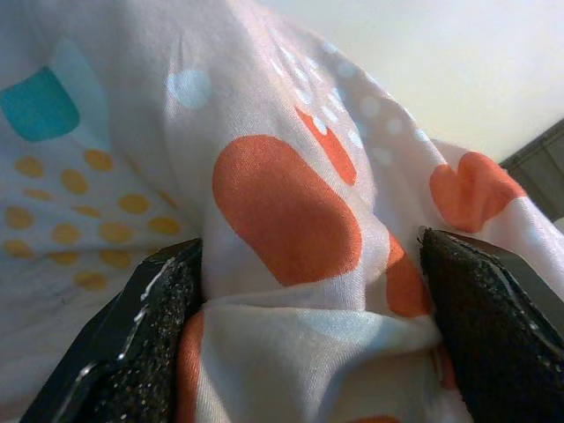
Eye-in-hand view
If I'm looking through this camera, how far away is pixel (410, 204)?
approx. 11.5 cm

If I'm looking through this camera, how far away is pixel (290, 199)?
approx. 8.1 cm

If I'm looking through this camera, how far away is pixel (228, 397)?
approx. 6.9 cm

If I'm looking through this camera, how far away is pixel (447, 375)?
approx. 8.3 cm

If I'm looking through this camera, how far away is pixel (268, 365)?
approx. 6.7 cm

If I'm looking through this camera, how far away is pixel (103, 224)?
approx. 10.7 cm

